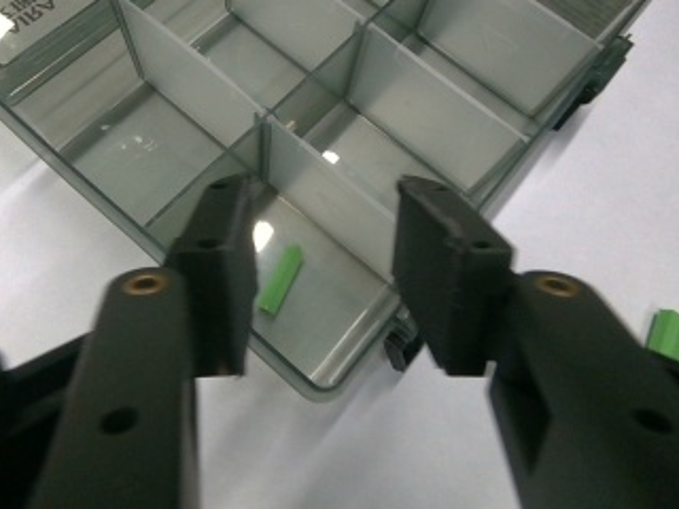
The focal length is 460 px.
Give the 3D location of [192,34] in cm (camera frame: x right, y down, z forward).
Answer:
(-6.1, -9.0, 18.4)

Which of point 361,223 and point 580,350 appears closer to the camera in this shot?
point 580,350

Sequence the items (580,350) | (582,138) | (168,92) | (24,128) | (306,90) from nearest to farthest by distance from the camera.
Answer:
(580,350)
(24,128)
(306,90)
(168,92)
(582,138)

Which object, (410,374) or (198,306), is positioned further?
(410,374)

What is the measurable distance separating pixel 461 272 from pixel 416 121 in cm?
10.1

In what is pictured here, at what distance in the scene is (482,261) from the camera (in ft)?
0.263

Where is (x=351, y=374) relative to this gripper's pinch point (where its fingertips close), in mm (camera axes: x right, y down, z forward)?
(8, 35, 9)

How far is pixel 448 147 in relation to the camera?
168mm

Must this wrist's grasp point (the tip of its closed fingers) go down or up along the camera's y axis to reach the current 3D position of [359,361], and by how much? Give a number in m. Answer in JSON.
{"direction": "down", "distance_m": 0.032}

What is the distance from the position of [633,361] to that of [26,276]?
6.52 inches

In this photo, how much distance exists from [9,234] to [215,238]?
11.4 centimetres

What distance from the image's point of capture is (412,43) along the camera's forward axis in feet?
0.655

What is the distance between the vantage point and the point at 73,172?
0.387 ft

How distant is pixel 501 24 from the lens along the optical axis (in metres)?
0.174

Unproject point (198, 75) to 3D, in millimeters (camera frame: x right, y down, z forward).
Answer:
(-45, -57, 141)

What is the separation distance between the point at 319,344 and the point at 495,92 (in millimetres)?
129

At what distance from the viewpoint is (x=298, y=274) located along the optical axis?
16.1cm

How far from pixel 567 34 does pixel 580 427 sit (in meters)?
0.150

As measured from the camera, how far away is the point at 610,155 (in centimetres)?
20.0

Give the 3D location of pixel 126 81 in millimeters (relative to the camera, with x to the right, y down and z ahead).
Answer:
(-83, -68, 173)

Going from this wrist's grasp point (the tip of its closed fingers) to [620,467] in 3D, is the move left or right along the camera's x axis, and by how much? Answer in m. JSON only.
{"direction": "right", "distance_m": 0.034}

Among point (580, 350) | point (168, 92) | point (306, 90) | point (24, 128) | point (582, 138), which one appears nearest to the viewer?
point (580, 350)

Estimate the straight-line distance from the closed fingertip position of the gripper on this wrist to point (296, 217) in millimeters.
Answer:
62

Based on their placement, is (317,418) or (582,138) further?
(582,138)

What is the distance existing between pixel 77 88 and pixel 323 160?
0.360 feet

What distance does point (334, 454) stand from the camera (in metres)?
0.145

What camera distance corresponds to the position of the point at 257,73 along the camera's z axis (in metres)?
0.184
